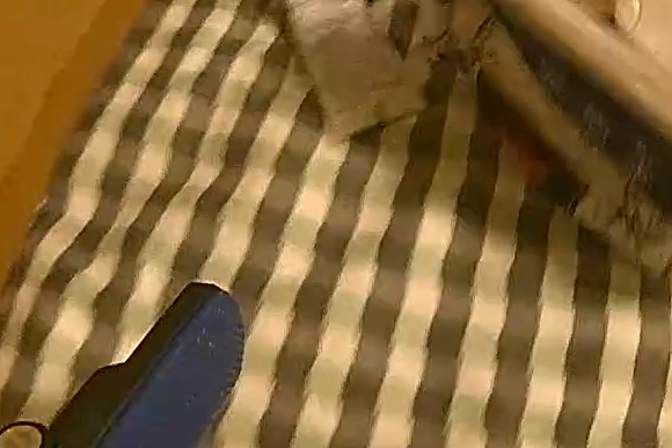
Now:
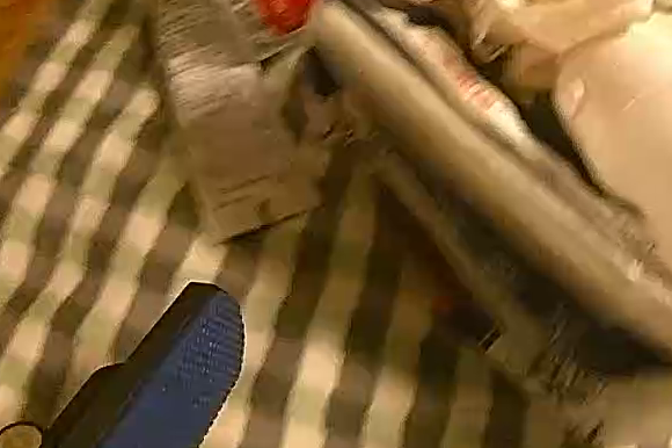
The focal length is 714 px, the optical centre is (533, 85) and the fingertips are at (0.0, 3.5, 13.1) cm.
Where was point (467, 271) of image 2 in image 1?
[555, 146]
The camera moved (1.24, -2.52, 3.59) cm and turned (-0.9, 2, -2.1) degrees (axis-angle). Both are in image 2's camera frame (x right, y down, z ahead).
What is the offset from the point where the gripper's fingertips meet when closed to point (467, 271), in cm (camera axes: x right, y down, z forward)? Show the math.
In image 1: (555, 146)
Lens distortion: small
Without the rotation = (555, 146) rotated by (0.9, -2, 2.1) degrees = (528, 135)
Shift in y = 135 - 271 = -136 px
Pixels from centre = 135 - 85 = 50 px
Depth = (focal length × move down - pixels from centre × move ahead) / shift = (714 × (-2.52) - 50 × 3.59) / (-136) = (-1799.28 - 179.5) / (-136) = -1978.78 / (-136) = 14.5 cm
Right of the camera = (x - centre x) × depth / focal length = (467 - 533) × 14.5 / 714 = -1.3 cm
Down from the camera = (y - centre y) × depth / focal length = (271 - 85) × 14.5 / 714 = 3.8 cm
Offset = (right, down, depth) - fingertips = (-1.3, 3.8, 14.5) - (0.0, 3.5, 13.1) = (-1.3, 0.3, 1.4) cm
If I closed now, would that point be between the fingertips? maybe
